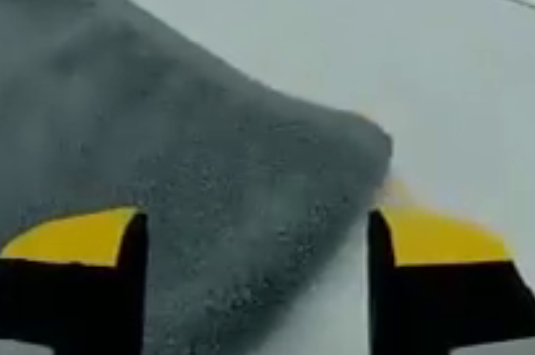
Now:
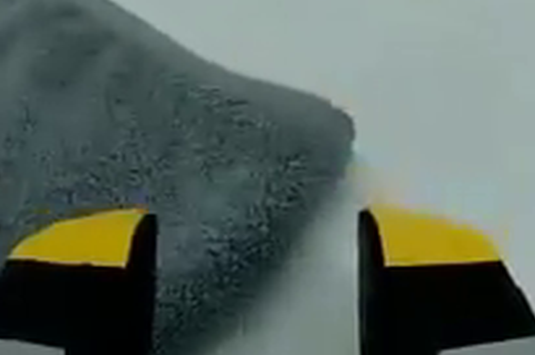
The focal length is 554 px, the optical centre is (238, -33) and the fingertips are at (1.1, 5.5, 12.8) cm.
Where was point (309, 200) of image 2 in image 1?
[350, 212]
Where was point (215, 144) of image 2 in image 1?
[277, 157]
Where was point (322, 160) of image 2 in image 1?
[364, 176]
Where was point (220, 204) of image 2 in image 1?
[283, 209]
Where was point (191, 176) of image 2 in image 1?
[258, 183]
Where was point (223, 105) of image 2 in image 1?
[282, 125]
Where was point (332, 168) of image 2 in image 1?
[372, 182]
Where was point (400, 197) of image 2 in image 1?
[426, 210]
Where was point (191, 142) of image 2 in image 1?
[256, 155]
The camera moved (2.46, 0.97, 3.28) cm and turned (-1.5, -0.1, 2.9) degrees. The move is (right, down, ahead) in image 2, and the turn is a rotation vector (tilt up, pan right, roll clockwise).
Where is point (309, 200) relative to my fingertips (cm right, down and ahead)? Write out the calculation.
Match in image 1: (350, 212)
Lens distortion: too large to triangulate
Depth ≈ 15.1 cm
Right of the camera ≈ 2.1 cm
Down from the camera ≈ 6.8 cm
Offset = (right, down, depth) - fingertips = (2.1, 6.8, 15.1) - (1.1, 5.5, 12.8) = (1.0, 1.3, 2.3) cm
Would the fingertips close on that exact spot? no
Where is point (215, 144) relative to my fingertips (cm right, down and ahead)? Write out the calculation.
Match in image 1: (277, 157)
Lens distortion: small
Corrected for the turn = (277, 157) rotated by (1.5, 0.1, -2.9) degrees = (287, 139)
Disparity in x = 287 - 215 = 72 px
Pixels from centre = 287 - 238 = 49 px
Depth = (focal length × move right - pixels from centre × move ahead) / disparity = (554 × 2.46 - 49 × 3.28) / 72 = (1362.84 - 160.72) / 72 = 1202.12 / 72 = 16.7 cm
Right of the camera ≈ -0.7 cm
Down from the camera ≈ 5.6 cm
Offset = (right, down, depth) - fingertips = (-0.7, 5.6, 16.7) - (1.1, 5.5, 12.8) = (-1.8, 0.1, 3.9) cm
Would the fingertips close on that exact spot? no
